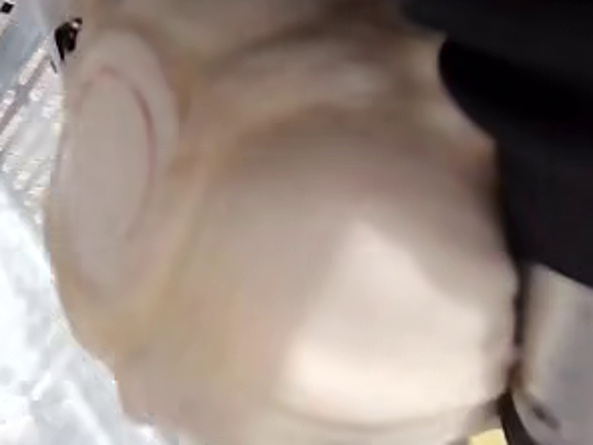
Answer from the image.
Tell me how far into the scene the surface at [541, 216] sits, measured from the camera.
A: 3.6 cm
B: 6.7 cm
B: 6.7 cm
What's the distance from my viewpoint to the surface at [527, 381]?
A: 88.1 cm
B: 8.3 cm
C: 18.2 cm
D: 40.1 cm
B: 8.3 cm
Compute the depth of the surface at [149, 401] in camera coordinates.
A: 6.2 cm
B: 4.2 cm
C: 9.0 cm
C: 9.0 cm
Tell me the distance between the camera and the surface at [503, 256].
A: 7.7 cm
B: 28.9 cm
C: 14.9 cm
A: 7.7 cm
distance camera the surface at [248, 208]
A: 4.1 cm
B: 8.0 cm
B: 8.0 cm
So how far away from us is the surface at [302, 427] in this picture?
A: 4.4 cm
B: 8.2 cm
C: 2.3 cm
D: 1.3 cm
B: 8.2 cm
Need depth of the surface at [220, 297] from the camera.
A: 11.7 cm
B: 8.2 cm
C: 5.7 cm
B: 8.2 cm
